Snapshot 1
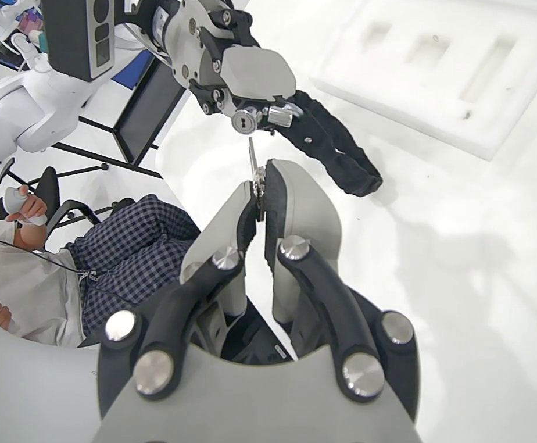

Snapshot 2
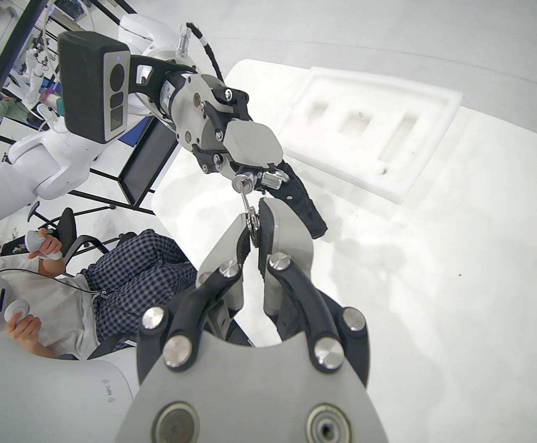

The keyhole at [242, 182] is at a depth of 0.17 metres.
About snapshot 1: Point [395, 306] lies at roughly 0.39 metres from the camera.
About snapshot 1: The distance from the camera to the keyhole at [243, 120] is 0.19 metres.
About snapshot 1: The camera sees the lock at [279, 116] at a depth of 0.19 metres.
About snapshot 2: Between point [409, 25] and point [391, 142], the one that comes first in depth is point [391, 142].
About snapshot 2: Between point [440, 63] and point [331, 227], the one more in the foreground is point [331, 227].
